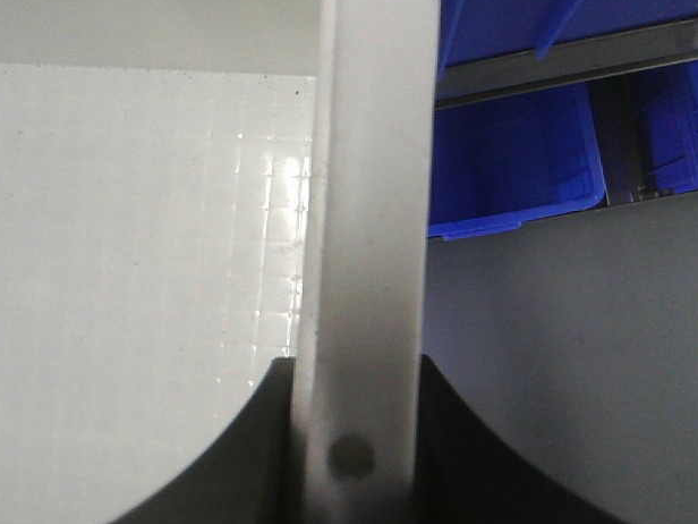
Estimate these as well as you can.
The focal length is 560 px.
the surface at (x=381, y=335) distance from lens (m) ... 0.081
the surface at (x=96, y=90) depth from viewpoint (m) ... 0.312
the surface at (x=109, y=251) camera distance (m) ... 0.308
